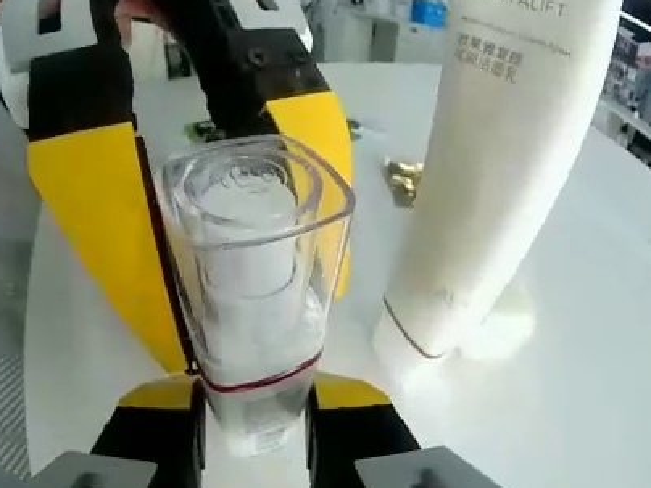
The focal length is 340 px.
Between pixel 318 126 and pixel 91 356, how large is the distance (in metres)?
0.157

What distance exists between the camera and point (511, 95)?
0.075m

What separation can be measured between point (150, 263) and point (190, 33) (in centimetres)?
7.2

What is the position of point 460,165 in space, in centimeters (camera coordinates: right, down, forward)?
(4.1, -2.2, 9.5)

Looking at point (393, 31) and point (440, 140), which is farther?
point (393, 31)

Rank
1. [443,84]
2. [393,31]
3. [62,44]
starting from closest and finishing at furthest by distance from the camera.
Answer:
[62,44] < [443,84] < [393,31]

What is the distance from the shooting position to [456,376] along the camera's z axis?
161mm

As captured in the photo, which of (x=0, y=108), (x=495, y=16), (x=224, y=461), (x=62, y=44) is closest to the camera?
(x=62, y=44)

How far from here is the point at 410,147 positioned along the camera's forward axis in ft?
1.186

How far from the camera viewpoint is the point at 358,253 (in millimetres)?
223

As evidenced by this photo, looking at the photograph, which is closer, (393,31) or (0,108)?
(0,108)

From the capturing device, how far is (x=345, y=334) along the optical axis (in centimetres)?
17.5

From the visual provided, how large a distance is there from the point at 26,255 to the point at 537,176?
0.299 metres

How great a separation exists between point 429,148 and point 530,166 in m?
0.040

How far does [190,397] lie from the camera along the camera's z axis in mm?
89

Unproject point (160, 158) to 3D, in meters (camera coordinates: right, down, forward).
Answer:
(-0.156, -0.082, 0.291)

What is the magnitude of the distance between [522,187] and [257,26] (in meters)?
0.082

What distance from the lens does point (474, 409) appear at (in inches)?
5.79

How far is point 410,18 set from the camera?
101.53 inches

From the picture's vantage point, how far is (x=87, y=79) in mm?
49

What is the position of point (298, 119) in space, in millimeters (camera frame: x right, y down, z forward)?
(-6, -29, 76)

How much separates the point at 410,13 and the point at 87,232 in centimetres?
339.7

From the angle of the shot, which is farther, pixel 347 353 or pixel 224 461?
pixel 347 353
